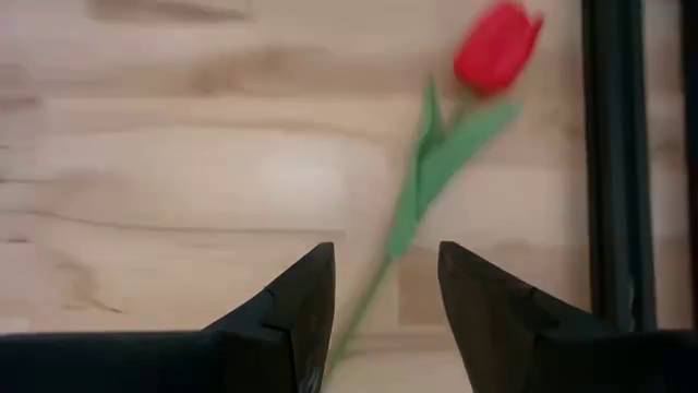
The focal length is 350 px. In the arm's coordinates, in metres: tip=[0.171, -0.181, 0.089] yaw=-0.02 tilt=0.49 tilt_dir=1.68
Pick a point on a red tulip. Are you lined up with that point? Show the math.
Red tulip: pixel (493, 56)
Going straight down, the gripper lands at: (384, 251)
Offset right in the picture ≈ 0.060 m
Offset up in the picture ≈ 0.106 m
Picture right, in the arm's axes = (cos(yaw), sin(yaw)) = (cos(-0.02), sin(-0.02)) = (1.000, -0.020)
Picture up, in the arm's axes = (-sin(yaw), cos(yaw)) = (0.020, 1.000)
Move = offset right × picture right + offset up × picture up = 0.060 × (1.000, -0.020) + 0.106 × (0.020, 1.000) = (0.062, 0.105) m
New position = tip + move = (0.171, -0.181) + (0.062, 0.105) = (0.233, -0.076) m
Distance to move = √(0.062² + 0.105²) = 0.122 m
Lined up (within 0.02 m)? 0.122 ≥ 0.02, so no
